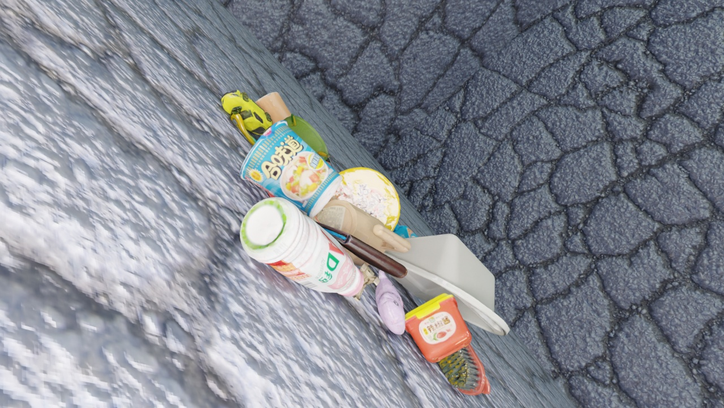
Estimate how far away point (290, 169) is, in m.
0.642
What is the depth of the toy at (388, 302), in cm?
77.8
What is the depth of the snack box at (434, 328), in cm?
80.8
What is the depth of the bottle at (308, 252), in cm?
59.0
